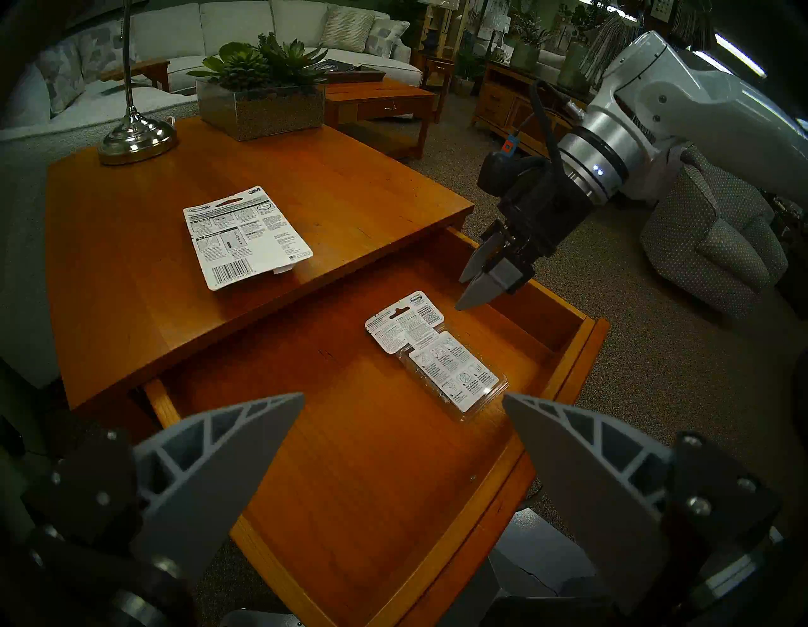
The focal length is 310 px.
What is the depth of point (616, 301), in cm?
148.6
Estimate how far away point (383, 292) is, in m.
0.468
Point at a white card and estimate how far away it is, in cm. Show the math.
Location: (444, 360)
Edges: (429, 342), (482, 397)
Size in pixels = √((482 - 429)² + (397 - 342)²) = 76 px
True size ≈ 8.9 cm
Distance = focal length × true size / size in pixels = 310 × 8.9 / 76 = 36.3 cm
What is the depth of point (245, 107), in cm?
48.3
